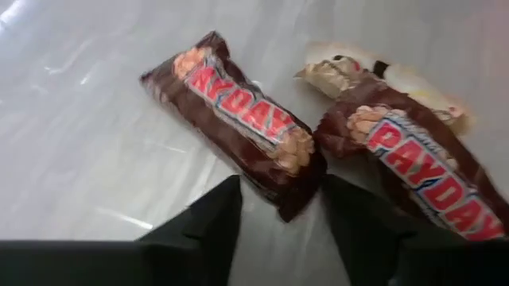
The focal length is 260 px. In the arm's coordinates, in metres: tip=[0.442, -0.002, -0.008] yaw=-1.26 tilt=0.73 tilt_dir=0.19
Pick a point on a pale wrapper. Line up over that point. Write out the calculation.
Pale wrapper: pixel (349, 71)
Where the gripper would land: (280, 190)
Error right in the image ≈ 0.028 m
Error up in the image ≈ 0.048 m
Image right, in the arm's axes = (cos(yaw), sin(yaw)) = (cos(-1.26), sin(-1.26)) = (0.306, -0.952)
Image up, in the arm's axes = (-sin(yaw), cos(yaw)) = (0.952, 0.306)
Move = error right × image right + error up × image up = 0.028 × (0.306, -0.952) + 0.048 × (0.952, 0.306) = (0.054, -0.012) m
Goal = tip + move = (0.442, -0.002) + (0.054, -0.012) = (0.496, -0.014) m
Distance to move = √(0.054² + (-0.012)²) = 0.055 m
Lined up already (within 0.02 m)? 0.055 ≥ 0.02, so no
